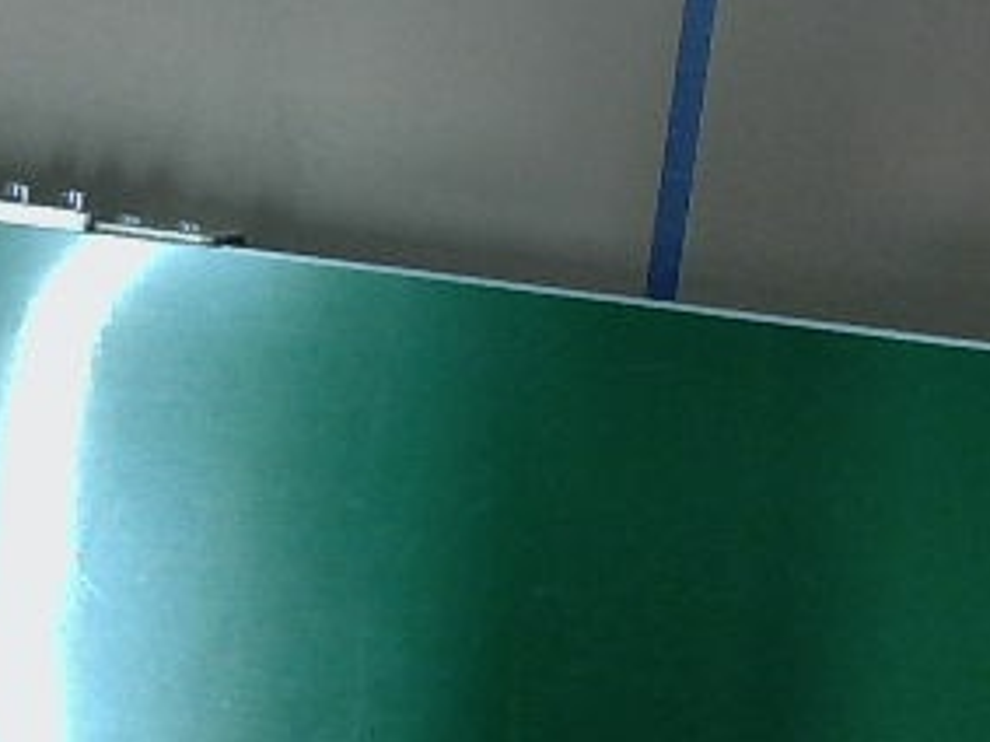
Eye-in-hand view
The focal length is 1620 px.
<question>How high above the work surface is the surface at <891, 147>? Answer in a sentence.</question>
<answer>It's 0.0 cm up.</answer>
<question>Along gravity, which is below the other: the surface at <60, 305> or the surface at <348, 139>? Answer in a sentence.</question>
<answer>The surface at <348, 139> is lower.</answer>
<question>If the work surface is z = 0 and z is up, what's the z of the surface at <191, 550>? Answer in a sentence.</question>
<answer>It's 7.1 cm up.</answer>
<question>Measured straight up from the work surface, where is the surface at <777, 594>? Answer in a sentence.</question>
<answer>Its height is 7.3 cm.</answer>
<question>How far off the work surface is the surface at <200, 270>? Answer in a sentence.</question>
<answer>It's 7.1 cm up.</answer>
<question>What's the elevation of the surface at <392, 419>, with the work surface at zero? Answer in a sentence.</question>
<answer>It's 7.1 cm up.</answer>
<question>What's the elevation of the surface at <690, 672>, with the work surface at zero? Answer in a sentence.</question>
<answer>Its height is 7.4 cm.</answer>
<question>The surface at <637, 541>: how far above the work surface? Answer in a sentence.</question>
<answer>Its height is 7.3 cm.</answer>
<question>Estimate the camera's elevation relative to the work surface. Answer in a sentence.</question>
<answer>It's 50.7 cm up.</answer>
